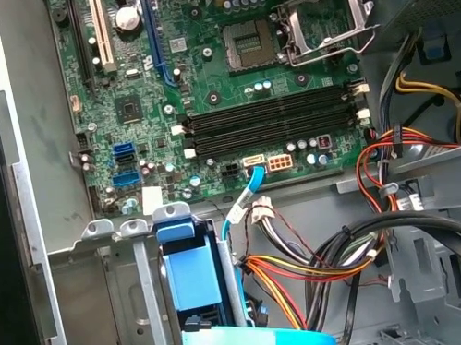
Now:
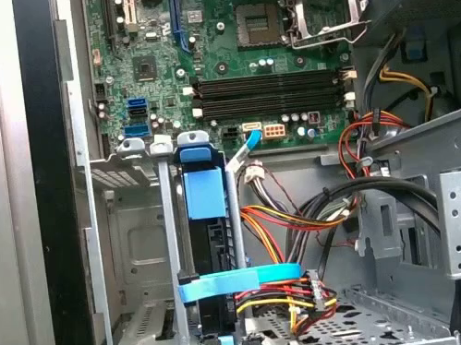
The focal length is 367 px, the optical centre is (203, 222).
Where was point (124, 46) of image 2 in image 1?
[104, 88]
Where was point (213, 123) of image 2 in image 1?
[210, 161]
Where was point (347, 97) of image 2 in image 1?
[361, 115]
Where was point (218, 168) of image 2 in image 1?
[206, 242]
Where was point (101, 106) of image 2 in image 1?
[84, 157]
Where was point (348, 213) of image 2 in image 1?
[375, 253]
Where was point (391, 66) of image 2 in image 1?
[408, 72]
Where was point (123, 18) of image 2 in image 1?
[99, 59]
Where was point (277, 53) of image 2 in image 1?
[274, 73]
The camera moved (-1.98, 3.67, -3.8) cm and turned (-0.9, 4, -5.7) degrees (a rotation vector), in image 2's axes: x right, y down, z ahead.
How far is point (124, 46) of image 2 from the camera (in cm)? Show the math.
In image 1: (104, 88)
Lens distortion: small
Corrected for the turn = (104, 88) rotated by (0.9, -4, 5.7) degrees = (90, 68)
Disparity in x = 90 − 124 = -34 px
Pixels from centre = 90 − 203 = -113 px
Depth = (focal length × move right − pixels from centre × move ahead) ÷ disparity = (367 × (-1.98) − (-113) × (-3.8)) ÷ (-34) = (-726.66 − 429.4) ÷ (-34) = -1156.06 ÷ (-34) = 34.0 cm
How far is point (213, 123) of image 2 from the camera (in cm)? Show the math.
In image 1: (210, 161)
Lens distortion: small
Corrected for the turn = (210, 161) rotated by (0.9, -4, 5.7) degrees = (191, 155)
Disparity in y = 155 − 123 = 32 px
Pixels from centre = 155 − 222 = -67 px
Depth = (focal length × move down − pixels from centre × move ahead) ÷ disparity = (367 × 3.67 − (-67) × (-3.8)) ÷ 32 = (1346.89 − 254.6) ÷ 32 = 1092.29 ÷ 32 = 34.1 cm
